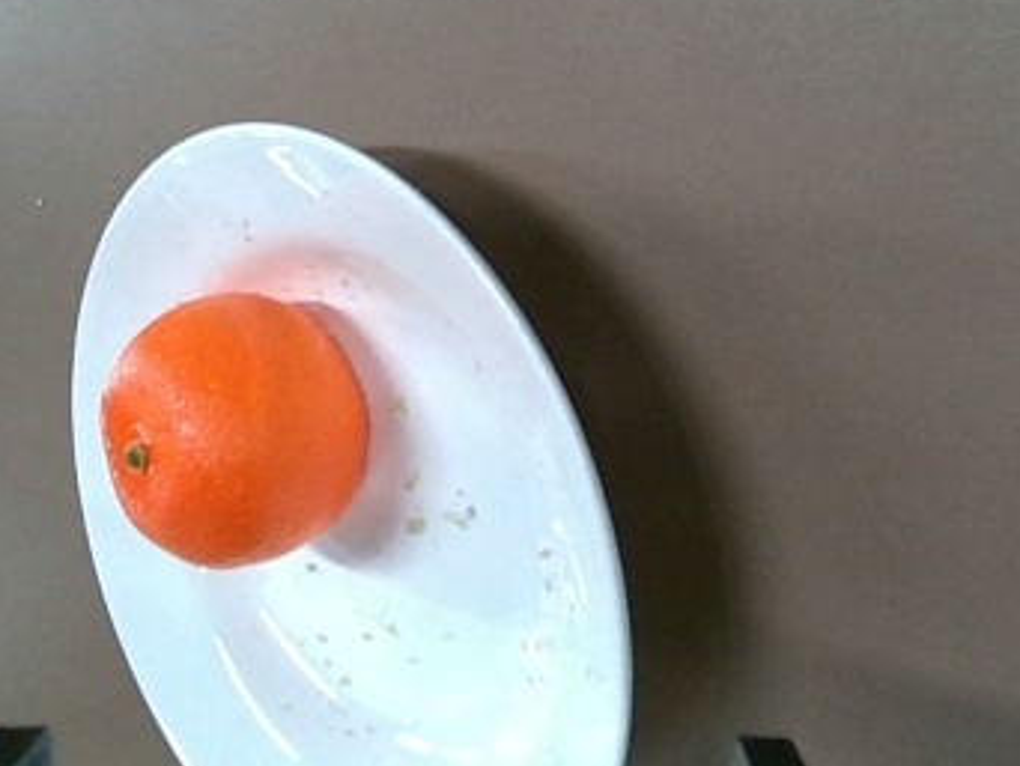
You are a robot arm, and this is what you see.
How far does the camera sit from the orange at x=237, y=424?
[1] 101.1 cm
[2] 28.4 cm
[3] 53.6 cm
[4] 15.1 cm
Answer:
2
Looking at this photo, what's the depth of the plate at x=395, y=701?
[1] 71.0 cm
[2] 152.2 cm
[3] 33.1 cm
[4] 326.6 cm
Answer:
3
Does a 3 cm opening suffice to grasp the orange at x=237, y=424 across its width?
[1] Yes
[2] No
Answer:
2
